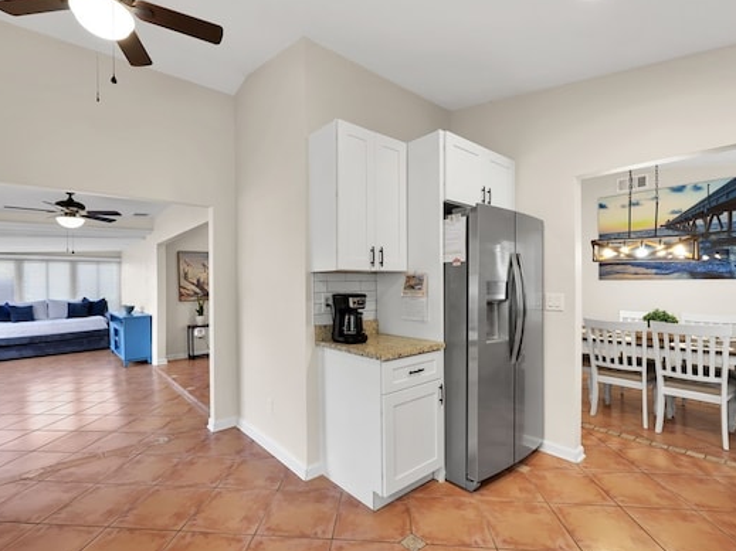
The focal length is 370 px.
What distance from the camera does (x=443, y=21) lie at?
238 cm

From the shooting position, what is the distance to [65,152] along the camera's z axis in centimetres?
259

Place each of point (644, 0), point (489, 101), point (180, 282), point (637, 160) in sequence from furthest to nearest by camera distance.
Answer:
point (180, 282) > point (489, 101) > point (637, 160) > point (644, 0)

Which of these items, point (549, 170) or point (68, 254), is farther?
point (68, 254)

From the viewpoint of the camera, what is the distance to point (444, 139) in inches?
101

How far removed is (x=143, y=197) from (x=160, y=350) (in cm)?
420

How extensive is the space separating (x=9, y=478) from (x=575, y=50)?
4.96 meters

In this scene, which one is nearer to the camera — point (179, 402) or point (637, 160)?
point (637, 160)

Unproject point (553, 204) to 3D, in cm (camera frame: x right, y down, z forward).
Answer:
(148, -56, 302)

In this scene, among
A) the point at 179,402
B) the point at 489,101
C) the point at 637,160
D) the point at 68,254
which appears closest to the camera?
the point at 637,160

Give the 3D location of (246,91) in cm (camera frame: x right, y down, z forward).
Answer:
(-108, -162, 326)

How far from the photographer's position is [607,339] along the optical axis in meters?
3.62

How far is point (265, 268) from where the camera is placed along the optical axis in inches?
118

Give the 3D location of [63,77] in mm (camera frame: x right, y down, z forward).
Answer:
(-2183, -1415, 2592)

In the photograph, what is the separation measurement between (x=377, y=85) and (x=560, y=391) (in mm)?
2856

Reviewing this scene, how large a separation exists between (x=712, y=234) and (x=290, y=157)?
507cm

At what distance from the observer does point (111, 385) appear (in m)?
4.97

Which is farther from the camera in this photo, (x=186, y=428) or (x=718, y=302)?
(x=718, y=302)

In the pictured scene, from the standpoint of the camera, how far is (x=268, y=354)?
2.96 m

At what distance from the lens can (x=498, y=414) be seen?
2.57 metres

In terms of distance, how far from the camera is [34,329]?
22.8 feet

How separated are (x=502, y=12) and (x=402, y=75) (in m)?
0.92

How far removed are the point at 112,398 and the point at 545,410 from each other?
15.7 feet
